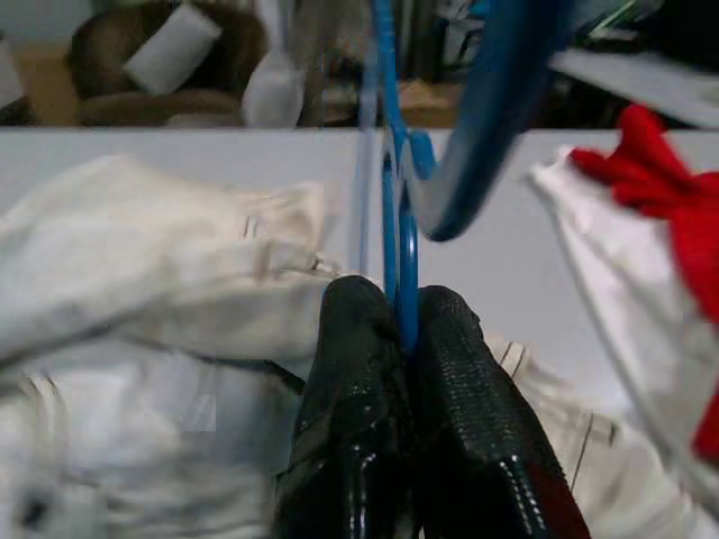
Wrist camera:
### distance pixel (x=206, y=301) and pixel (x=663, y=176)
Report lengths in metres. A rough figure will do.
around 0.40 metres

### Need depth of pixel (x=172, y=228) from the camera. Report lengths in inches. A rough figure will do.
around 9 inches

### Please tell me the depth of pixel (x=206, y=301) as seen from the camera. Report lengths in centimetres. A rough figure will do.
around 19 centimetres

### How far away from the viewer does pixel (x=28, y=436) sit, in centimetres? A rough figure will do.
around 17 centimetres

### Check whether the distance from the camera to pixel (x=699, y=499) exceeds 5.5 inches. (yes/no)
yes

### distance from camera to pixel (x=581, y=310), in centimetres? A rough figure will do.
around 29 centimetres

